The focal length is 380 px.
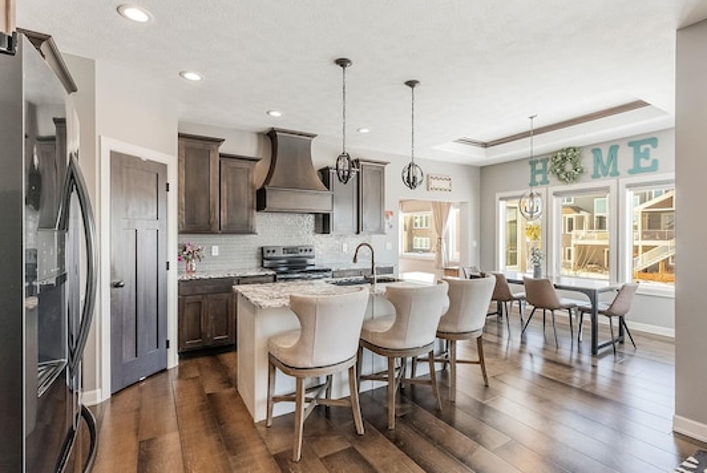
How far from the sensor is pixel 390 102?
4.08m

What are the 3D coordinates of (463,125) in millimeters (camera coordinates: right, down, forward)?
(1450, -1463, 4898)

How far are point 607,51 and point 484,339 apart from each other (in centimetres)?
336

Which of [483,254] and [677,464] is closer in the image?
[677,464]

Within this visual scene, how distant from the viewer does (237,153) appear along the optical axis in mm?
5072

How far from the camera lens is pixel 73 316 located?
111 cm

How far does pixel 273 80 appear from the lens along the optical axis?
3508mm

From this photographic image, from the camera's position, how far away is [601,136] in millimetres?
5160

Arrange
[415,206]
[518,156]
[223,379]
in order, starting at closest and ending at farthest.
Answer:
1. [223,379]
2. [518,156]
3. [415,206]

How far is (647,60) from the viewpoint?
2964 millimetres

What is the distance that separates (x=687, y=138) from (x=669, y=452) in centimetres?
204

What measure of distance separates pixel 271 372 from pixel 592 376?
2.98 m

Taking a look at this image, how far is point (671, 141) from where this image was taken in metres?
4.72

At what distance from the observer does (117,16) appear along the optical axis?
2512mm

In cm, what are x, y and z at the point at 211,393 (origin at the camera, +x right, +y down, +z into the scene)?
(-119, 133, 324)

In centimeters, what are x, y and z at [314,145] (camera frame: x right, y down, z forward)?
(-58, -137, 567)

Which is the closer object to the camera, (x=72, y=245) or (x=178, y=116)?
(x=72, y=245)

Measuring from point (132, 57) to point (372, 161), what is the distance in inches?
137

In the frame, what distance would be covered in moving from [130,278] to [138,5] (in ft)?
7.10

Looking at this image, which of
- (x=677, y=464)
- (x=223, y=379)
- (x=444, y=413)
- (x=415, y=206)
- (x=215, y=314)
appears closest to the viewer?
(x=677, y=464)

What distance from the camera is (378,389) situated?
3.30 m

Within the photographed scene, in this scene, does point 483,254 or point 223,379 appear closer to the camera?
point 223,379

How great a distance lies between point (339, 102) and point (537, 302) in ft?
11.2
